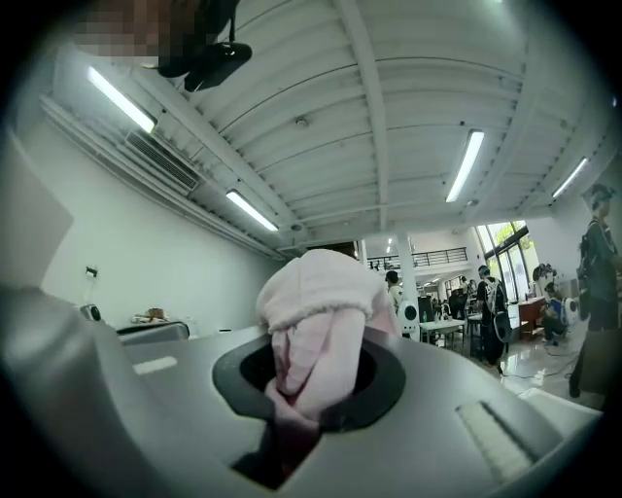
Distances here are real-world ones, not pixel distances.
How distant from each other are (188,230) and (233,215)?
0.945 m

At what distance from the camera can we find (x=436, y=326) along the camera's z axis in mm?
1762

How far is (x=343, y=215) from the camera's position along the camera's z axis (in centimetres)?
275.6

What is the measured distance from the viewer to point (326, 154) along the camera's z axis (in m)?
1.590

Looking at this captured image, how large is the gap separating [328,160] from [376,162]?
2.050 feet

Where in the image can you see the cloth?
[316,312]

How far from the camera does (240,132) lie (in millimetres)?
1286

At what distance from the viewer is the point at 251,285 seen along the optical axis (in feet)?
11.465

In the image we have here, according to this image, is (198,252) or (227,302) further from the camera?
(227,302)

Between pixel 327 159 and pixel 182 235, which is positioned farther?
pixel 182 235

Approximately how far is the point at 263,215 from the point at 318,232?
1.496 metres

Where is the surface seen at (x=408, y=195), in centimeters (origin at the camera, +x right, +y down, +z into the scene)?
(156.0, -84.9, 209.5)

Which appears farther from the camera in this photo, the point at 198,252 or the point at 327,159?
the point at 198,252

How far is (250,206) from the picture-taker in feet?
6.481

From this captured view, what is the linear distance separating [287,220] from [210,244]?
1683mm

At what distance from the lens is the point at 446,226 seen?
2.400 metres

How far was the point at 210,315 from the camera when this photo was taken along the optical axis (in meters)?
2.330

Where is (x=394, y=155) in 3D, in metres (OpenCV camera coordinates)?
(0.981, -1.121, 1.491)
